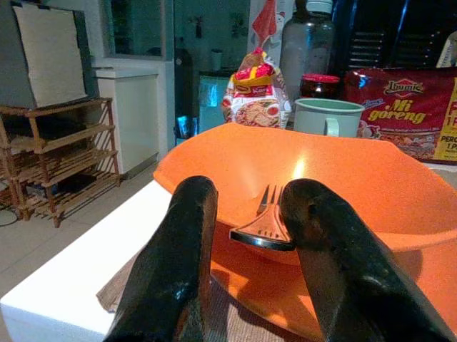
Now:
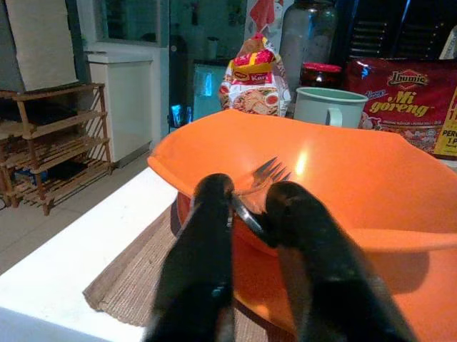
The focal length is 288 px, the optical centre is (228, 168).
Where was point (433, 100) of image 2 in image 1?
[430, 107]
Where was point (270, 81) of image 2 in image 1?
[270, 93]
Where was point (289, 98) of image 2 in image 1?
[289, 109]
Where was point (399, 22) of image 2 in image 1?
[396, 32]
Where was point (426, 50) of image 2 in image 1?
[424, 58]
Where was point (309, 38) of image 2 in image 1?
[308, 50]
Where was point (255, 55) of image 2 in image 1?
[256, 69]
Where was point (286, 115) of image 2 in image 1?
[287, 125]
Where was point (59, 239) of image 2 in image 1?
[73, 248]
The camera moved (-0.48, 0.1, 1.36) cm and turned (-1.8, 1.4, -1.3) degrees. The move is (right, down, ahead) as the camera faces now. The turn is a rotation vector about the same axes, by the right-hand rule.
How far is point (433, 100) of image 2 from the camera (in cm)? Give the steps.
Same point in image 1: (430, 107)
Lens distortion: small
Corrected for the turn = (430, 107) rotated by (1.8, -1.4, 1.3) degrees = (422, 103)
Disparity in x = 422 - 433 = -11 px
Pixels from centre = 422 - 228 = 194 px
Depth = (focal length · move right - pixels from centre · move ahead) / disparity = (288 · (-0.48) - 194 · 1.36) / (-11) = (-138.24 - 263.84) / (-11) = -402.08 / (-11) = 36.6 cm
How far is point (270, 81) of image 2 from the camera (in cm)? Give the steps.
Same point in image 1: (270, 93)
Lens distortion: small
Corrected for the turn = (270, 93) rotated by (1.8, -1.4, 1.3) degrees = (265, 84)
Disparity in x = 265 - 270 = -5 px, too small to triangulate
Depth ≈ 42.6 cm
